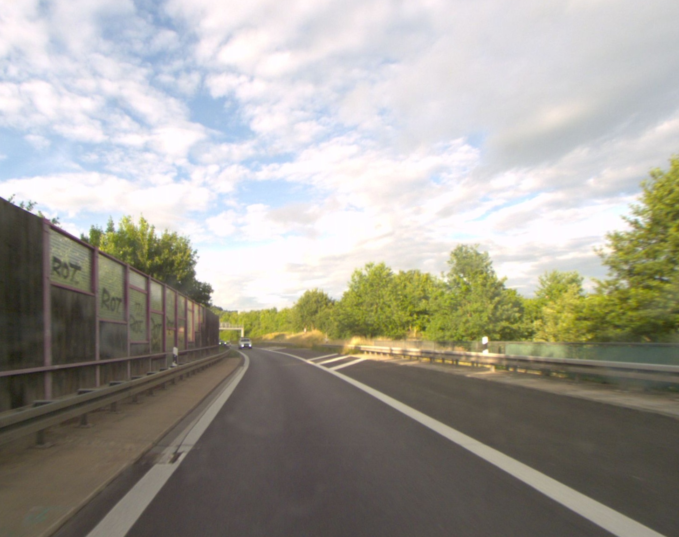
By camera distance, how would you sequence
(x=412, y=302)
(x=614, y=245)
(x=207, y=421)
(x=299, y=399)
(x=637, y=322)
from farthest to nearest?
(x=412, y=302)
(x=614, y=245)
(x=637, y=322)
(x=299, y=399)
(x=207, y=421)

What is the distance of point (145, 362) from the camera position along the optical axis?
37.0 feet

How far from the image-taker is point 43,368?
19.7 ft

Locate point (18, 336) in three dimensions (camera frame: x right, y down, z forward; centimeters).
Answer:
(-463, 94, 546)

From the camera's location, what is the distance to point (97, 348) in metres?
8.10

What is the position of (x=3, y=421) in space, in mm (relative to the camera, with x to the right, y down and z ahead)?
(-4527, 1999, 4898)

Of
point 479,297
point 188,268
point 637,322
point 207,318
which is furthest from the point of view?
point 479,297

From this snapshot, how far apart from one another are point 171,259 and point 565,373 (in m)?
21.3

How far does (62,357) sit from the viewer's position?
6617 mm

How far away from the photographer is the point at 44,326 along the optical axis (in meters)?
6.14

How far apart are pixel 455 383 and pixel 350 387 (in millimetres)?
2823

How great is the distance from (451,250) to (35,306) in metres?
32.7

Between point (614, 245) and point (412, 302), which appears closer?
point (614, 245)

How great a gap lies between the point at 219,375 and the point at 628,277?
1438 centimetres

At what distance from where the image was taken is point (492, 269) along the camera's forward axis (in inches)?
1396

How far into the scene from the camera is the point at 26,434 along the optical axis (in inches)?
167

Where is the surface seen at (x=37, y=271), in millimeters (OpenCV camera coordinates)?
(-4733, 21, 6147)

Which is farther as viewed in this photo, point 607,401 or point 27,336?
point 607,401

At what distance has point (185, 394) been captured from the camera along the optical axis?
11.3 meters

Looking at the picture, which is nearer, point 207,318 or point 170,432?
point 170,432

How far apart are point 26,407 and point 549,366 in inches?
452

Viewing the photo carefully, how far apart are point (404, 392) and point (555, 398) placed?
317cm

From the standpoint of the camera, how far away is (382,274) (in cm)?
4664
